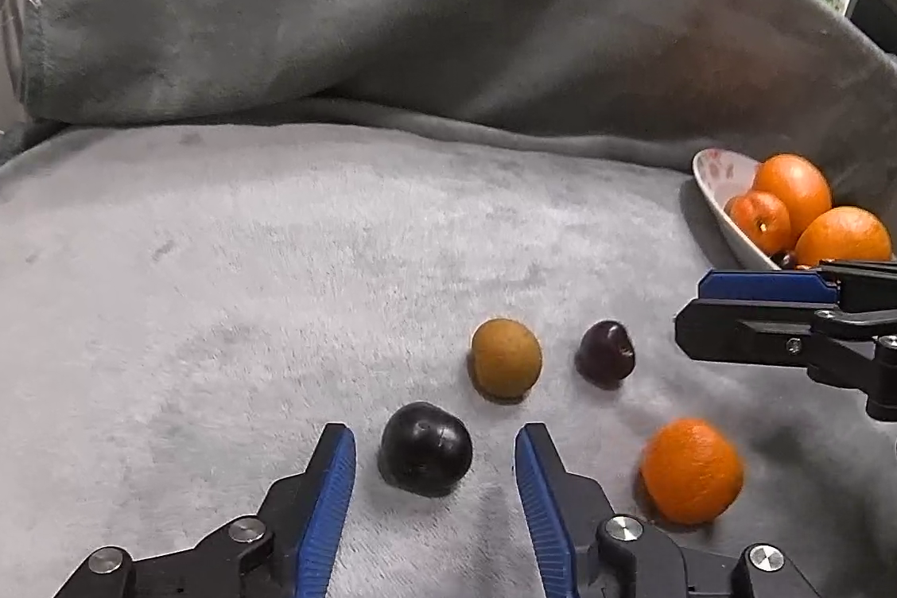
Operator: How much is the width of the brown-yellow fruit at (x=507, y=359), in m? Tell me briefly.
Robot: 0.026 m or so.
Operator: How much is the width of the dark plum at (x=426, y=448), in m? Tell me briefly.
Robot: 0.027 m or so.
Operator: Kindly provide the distance between the brown-yellow fruit at (x=507, y=359) and the dark red cherry-like fruit at (x=607, y=353). [m] Tell me briefly.
Robot: Around 0.042 m, point to point.
Operator: Tell me the distance from the camera to the dark plum at (x=426, y=448). [m] Tell me briefly.
Robot: 0.134 m or so.
Operator: Quick one: depth of the grey blanket at (x=128, y=339), in m? Tell me briefly.
Robot: Around 0.153 m.
Operator: Tell me how far it is between the dark plum at (x=426, y=448) and the small mandarin at (x=693, y=471). [m] Tell me briefly.
Robot: About 0.084 m.
Operator: I need to know which of the dark red cherry-like fruit at (x=607, y=353) and the small mandarin at (x=693, y=471) is farther from the camera. Answer in a sentence.
Robot: The dark red cherry-like fruit is further.
